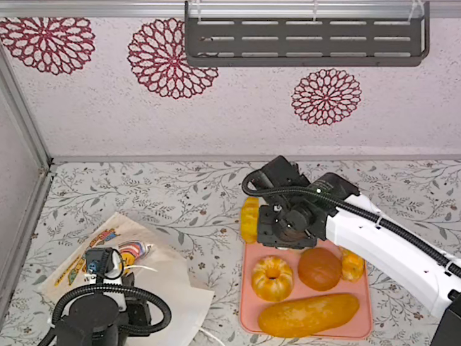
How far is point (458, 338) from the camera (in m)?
0.501
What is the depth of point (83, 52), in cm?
104.2
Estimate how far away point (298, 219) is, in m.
0.630
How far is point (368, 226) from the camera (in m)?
0.579
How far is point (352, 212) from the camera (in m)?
0.594
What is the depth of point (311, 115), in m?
1.199
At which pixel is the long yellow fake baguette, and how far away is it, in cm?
(297, 318), 89.6 cm
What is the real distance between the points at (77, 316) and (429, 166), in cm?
99.3
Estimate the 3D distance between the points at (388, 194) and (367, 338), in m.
0.392
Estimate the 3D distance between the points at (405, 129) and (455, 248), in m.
0.342
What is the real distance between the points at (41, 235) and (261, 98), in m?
0.612
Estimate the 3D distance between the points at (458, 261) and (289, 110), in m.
0.723
